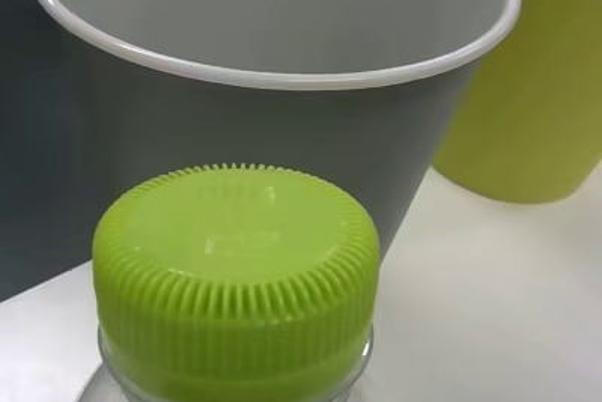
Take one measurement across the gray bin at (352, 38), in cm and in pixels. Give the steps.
Real size ≈ 15.8 cm
Edges: (49, 13), (463, 85)
Size in the image = √((463 - 49)² + (85 - 13)²) = 420 px
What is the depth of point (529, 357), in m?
0.401
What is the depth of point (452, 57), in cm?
20.4
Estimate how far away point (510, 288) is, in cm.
44.0
